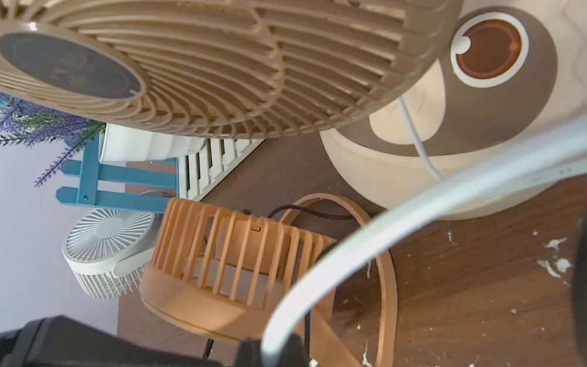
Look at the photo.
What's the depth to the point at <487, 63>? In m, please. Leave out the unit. 0.21
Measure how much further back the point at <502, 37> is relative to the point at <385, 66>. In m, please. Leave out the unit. 0.08
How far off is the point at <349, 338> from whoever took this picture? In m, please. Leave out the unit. 0.30
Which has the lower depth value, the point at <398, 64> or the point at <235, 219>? point at <398, 64>
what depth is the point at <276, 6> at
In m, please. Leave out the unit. 0.11
